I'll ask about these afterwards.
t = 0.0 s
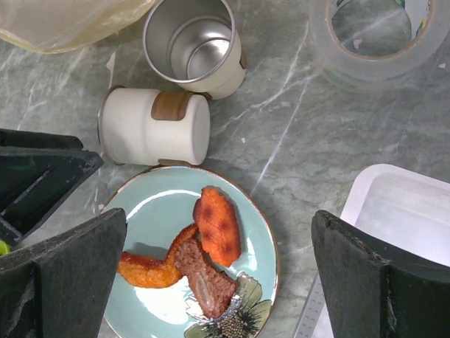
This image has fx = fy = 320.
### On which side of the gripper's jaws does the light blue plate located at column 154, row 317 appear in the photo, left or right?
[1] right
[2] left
[2] left

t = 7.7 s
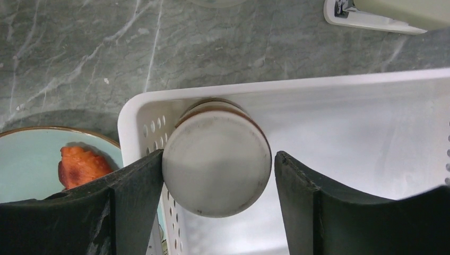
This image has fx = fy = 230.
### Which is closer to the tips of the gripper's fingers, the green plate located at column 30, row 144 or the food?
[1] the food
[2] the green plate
[1] the food

